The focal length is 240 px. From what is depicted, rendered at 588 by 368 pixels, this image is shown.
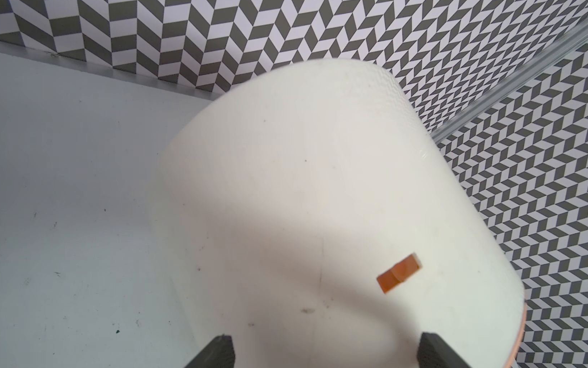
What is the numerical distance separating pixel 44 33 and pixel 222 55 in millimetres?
188

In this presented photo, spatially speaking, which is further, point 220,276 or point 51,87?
point 51,87

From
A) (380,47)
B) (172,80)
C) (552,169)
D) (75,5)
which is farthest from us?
(552,169)

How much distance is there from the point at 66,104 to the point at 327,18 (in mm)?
336

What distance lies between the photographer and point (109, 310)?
228 millimetres

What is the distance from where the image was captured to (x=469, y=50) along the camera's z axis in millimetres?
480

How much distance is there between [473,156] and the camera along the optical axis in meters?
0.68

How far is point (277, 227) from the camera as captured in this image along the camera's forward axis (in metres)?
0.10

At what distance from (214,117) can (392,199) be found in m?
0.09

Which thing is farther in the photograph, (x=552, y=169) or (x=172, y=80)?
(x=552, y=169)

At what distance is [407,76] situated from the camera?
498 mm

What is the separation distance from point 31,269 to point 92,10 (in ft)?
0.83

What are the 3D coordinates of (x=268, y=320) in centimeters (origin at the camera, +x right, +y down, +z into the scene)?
(-1.1, 5.5, 10.1)

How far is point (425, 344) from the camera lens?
79 millimetres

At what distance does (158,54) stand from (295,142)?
327 mm

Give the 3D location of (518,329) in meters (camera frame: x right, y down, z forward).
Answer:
(0.113, 0.069, 0.110)

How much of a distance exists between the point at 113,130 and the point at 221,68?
16.9 cm

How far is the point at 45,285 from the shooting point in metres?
0.22

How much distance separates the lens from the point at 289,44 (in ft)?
1.23

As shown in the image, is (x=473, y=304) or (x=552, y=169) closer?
(x=473, y=304)

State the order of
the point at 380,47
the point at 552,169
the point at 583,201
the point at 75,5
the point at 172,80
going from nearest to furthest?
the point at 75,5
the point at 172,80
the point at 380,47
the point at 583,201
the point at 552,169

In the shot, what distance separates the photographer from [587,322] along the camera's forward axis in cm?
48.7

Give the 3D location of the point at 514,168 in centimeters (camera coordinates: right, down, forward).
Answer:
(58.1, -3.8, 60.2)
